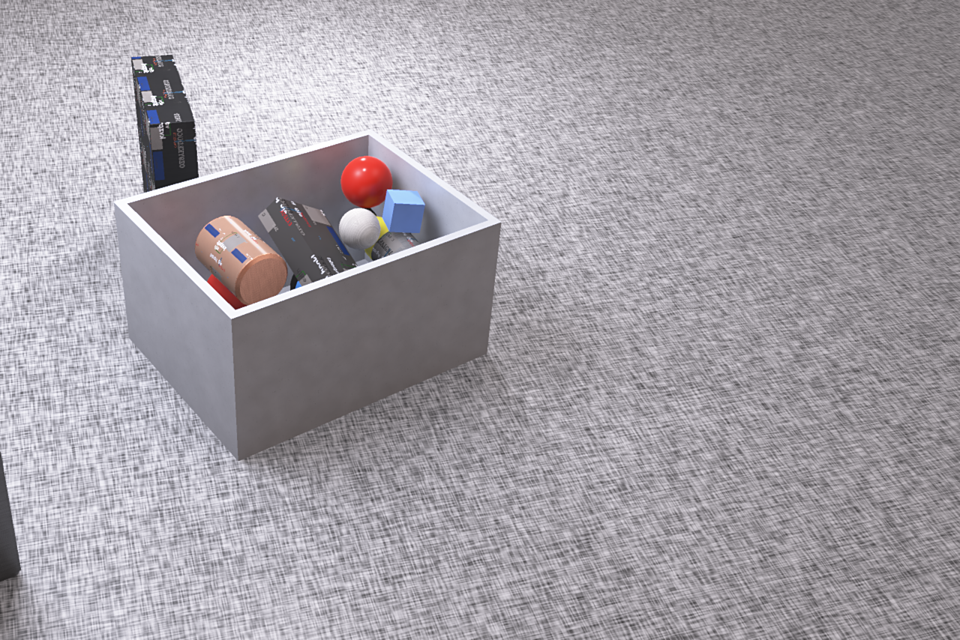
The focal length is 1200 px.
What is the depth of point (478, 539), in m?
1.416
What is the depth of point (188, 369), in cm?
152.1
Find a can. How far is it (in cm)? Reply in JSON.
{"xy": [241, 260], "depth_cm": 145.8}
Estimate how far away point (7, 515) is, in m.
1.244
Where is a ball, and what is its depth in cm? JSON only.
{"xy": [359, 228], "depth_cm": 161.7}
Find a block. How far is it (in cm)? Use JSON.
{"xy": [403, 211], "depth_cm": 163.5}
